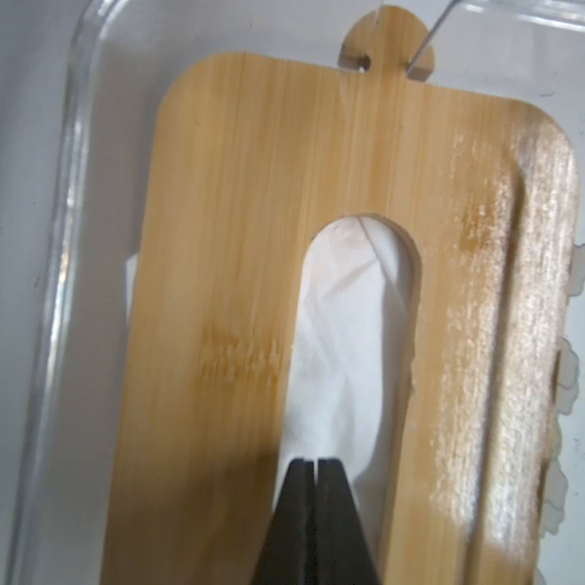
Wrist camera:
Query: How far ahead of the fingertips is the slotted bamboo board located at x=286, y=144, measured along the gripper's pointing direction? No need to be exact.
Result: 4 centimetres.
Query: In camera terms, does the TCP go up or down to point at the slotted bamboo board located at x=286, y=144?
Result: Shift up, then it points at the slotted bamboo board located at x=286, y=144.
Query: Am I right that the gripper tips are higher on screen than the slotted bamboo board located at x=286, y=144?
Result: No.
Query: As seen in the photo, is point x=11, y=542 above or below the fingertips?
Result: Point x=11, y=542 appears below the fingertips in the photo.
